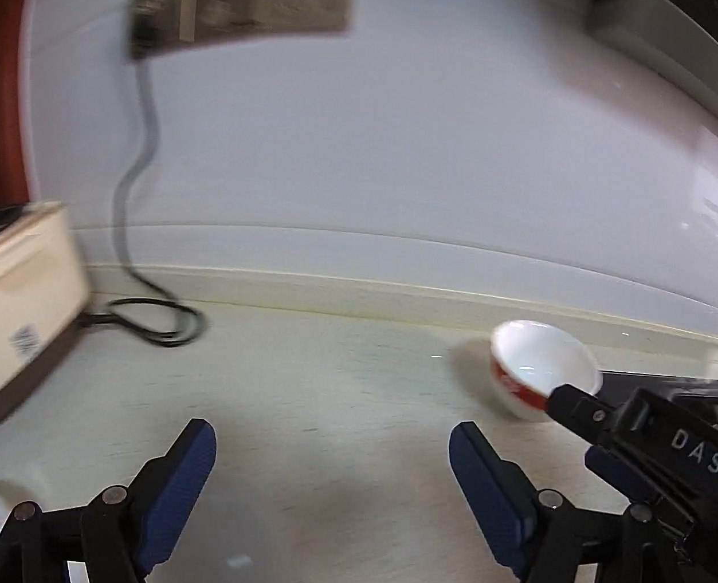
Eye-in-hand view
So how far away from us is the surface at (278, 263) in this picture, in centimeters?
Its depth is about 37.9 centimeters.
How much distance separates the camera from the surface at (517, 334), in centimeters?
I'd estimate 29.2 centimeters.
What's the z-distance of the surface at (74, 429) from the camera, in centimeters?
Roughly 20.4 centimeters from the viewpoint.
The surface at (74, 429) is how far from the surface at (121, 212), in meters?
About 0.270 meters, straight-line.
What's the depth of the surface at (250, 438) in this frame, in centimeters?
Approximately 23.5 centimeters.
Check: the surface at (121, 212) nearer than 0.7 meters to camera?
yep
